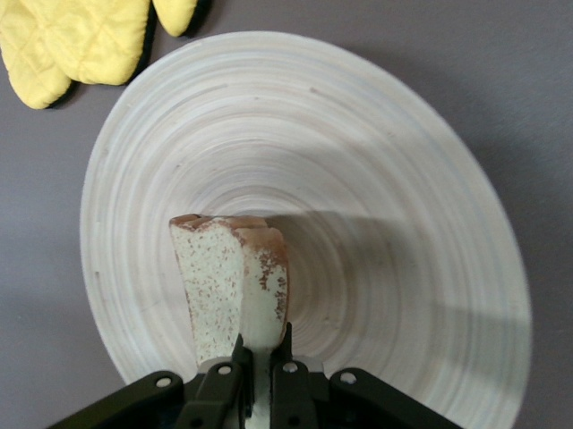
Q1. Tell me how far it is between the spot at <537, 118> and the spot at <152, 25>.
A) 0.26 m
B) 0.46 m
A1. A)

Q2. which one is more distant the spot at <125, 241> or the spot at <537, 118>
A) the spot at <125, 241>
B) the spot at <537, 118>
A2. A)

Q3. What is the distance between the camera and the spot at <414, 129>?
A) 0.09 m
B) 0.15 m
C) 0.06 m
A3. B)

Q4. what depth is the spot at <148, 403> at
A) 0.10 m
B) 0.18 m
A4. A)

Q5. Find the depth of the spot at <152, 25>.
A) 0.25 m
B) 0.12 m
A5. A)

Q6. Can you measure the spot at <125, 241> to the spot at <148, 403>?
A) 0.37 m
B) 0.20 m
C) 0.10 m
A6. B)

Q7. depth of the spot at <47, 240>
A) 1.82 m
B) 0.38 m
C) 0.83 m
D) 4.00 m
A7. B)

